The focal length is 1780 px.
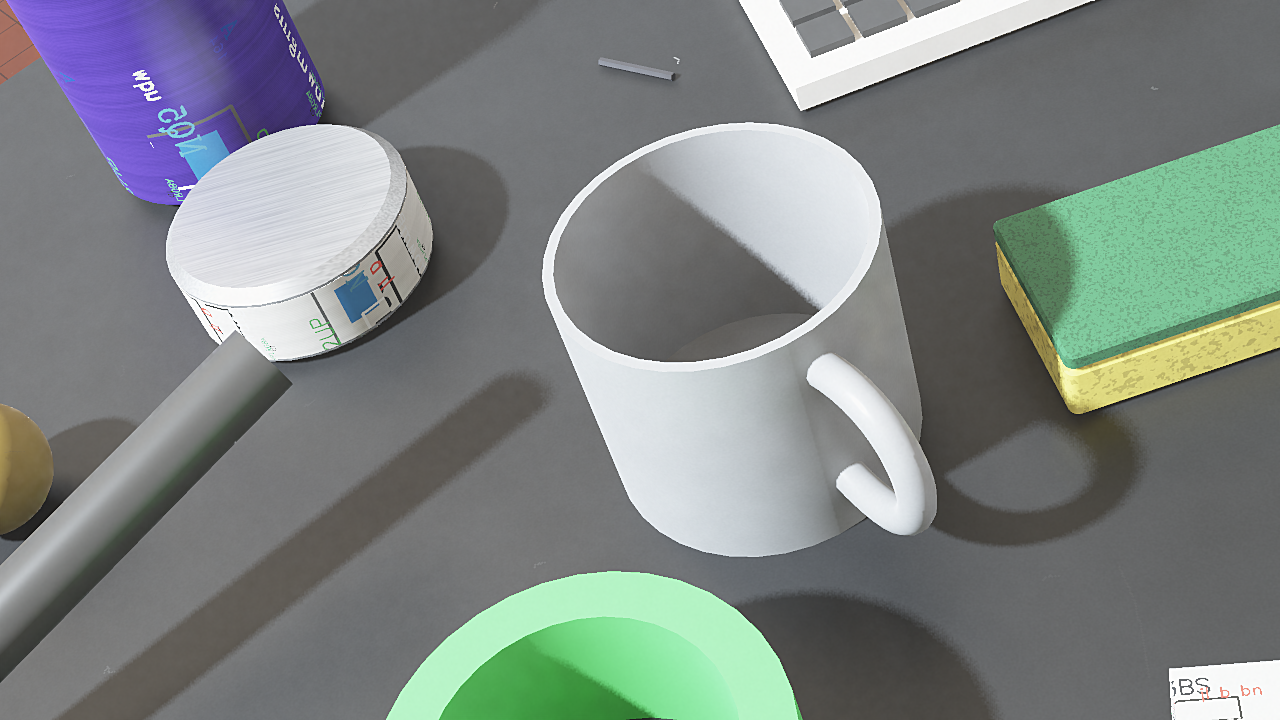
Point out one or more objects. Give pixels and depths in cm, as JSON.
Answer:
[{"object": "mug", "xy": [725, 286], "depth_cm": 53.3}]

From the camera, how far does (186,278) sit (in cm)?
57.6

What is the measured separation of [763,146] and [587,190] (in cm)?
5.0

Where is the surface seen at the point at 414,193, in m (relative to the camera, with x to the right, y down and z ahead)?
(-0.075, -0.056, 0.593)

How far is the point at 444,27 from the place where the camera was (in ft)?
2.273

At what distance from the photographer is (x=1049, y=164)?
1.840ft

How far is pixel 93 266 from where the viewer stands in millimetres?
648

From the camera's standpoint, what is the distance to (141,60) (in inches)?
23.65

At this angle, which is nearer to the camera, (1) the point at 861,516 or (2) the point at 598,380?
(2) the point at 598,380

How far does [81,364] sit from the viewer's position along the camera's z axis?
614mm

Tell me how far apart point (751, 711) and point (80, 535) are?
19.1 cm

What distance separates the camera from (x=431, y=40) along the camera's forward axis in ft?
2.262

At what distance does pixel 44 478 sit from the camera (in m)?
0.555

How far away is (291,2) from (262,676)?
331 millimetres

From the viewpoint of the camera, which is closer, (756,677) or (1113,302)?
(756,677)

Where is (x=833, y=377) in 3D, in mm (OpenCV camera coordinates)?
(47, 4, 432)

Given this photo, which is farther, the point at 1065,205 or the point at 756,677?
the point at 1065,205

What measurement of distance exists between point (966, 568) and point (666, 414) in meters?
0.092
